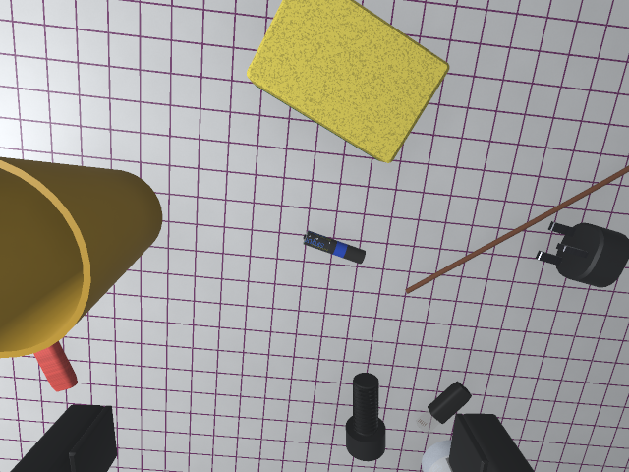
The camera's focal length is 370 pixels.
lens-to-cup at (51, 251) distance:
23.0 centimeters
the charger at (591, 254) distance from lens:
24.0 centimeters
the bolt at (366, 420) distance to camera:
27.6 centimeters
